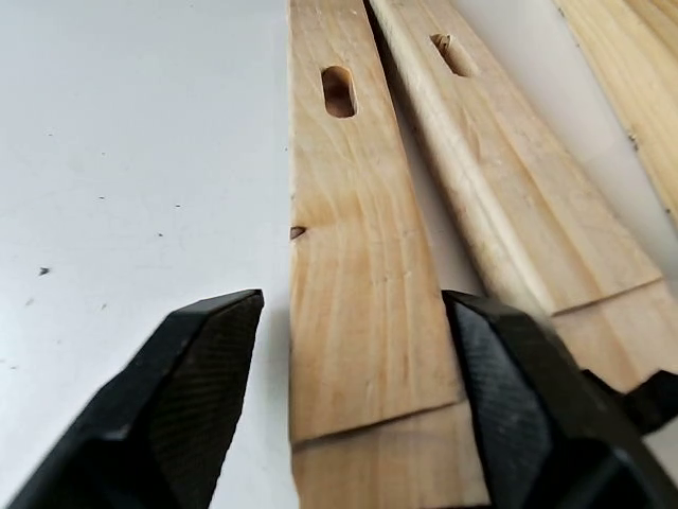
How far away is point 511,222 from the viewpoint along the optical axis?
3.58 inches

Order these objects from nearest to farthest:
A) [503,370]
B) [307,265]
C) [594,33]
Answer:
[503,370], [307,265], [594,33]

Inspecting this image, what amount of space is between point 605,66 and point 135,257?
0.22m

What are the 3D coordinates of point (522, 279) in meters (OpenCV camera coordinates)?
(0.045, 0.000, 0.083)

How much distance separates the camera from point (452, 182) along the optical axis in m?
0.11

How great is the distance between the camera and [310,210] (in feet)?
0.30

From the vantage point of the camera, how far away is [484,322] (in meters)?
0.07

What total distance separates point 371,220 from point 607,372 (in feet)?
0.21

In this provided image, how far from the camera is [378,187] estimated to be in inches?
3.70

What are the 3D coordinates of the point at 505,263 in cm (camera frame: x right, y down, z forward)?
(4.5, -0.4, 9.1)

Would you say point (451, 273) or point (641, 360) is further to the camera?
point (451, 273)

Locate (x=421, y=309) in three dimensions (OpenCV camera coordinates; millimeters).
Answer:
(18, 8, 78)

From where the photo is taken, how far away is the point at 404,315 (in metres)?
0.08

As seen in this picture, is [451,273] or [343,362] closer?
[343,362]

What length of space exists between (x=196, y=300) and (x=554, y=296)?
9.9cm

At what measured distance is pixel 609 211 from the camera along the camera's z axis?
93 millimetres

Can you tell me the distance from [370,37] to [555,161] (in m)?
0.09

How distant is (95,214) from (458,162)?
0.12 meters

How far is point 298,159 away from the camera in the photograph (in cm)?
9.9

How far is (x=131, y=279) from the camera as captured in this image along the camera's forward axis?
10.1cm

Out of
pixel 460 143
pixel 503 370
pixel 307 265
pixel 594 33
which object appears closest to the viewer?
pixel 503 370
